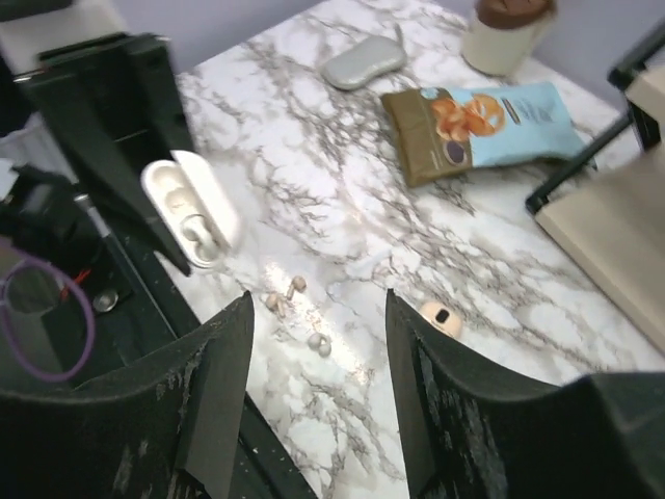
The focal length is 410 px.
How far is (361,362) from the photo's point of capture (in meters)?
0.478

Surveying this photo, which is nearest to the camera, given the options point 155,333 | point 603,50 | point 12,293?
point 155,333

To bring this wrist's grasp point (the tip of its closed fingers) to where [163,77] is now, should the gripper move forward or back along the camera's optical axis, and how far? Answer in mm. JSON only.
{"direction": "forward", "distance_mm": 82}

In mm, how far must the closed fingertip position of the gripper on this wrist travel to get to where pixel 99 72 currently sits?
181

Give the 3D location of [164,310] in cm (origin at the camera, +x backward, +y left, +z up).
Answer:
(-51.9, 21.8, -7.5)

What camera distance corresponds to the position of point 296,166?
2.040 feet

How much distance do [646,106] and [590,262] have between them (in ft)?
0.673

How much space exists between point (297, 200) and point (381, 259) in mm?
153

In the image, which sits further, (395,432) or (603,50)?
(603,50)

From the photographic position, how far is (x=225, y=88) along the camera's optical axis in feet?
2.340

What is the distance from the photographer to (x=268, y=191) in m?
0.602

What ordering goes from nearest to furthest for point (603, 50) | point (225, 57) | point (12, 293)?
1. point (12, 293)
2. point (603, 50)
3. point (225, 57)

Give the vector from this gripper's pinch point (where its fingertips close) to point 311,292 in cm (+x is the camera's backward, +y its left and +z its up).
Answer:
(-37.3, 2.5, -3.3)

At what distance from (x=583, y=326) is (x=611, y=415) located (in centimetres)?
53.7

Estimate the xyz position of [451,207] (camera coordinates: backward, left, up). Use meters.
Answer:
(-0.575, -0.164, 0.062)

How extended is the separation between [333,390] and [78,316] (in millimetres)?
338

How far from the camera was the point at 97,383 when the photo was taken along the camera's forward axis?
2.91 inches

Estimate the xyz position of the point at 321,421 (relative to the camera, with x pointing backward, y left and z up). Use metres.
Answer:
(-0.449, 0.015, -0.187)

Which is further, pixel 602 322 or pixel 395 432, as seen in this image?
pixel 602 322

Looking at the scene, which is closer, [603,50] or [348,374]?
[348,374]

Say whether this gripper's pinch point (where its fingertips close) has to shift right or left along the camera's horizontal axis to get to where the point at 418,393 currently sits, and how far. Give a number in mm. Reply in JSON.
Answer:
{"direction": "right", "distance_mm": 23}

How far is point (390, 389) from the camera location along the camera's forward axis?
1.516 ft

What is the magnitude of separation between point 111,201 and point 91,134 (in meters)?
0.038

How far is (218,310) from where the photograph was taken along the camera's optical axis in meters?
0.516

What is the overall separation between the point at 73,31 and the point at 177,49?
2.001 feet

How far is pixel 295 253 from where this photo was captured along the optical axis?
1.806 feet

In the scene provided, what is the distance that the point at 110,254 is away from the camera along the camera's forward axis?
1.825 ft
